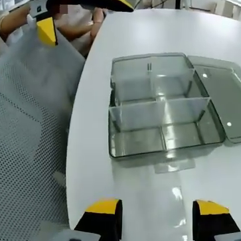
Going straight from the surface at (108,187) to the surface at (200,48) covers 36.0 cm.
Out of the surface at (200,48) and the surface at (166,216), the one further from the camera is the surface at (200,48).
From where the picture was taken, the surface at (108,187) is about 15.3 cm away.
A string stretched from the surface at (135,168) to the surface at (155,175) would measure 2.4 cm.
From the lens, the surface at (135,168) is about 15.9 cm away.
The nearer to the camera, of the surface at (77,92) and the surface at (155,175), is the surface at (155,175).
